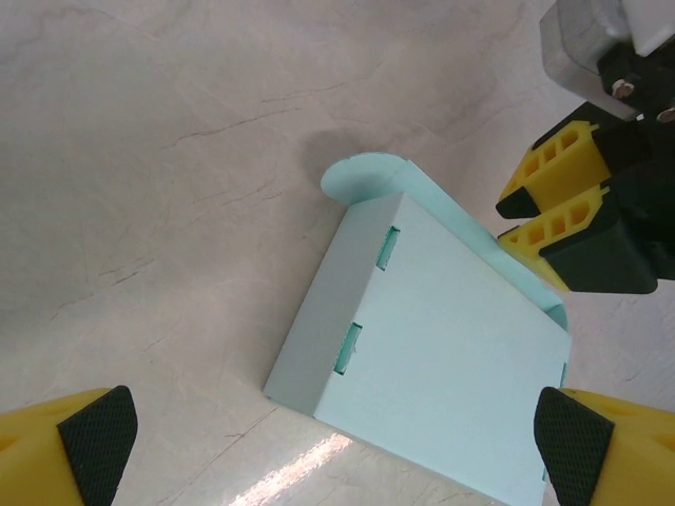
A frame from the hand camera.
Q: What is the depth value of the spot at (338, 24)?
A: Somewhere near 229 millimetres.
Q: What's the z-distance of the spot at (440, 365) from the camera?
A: It's 180 millimetres away.
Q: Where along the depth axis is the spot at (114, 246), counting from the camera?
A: 155 millimetres.
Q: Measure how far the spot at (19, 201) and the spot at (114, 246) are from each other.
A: approx 33 millimetres
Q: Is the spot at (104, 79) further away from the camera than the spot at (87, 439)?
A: Yes
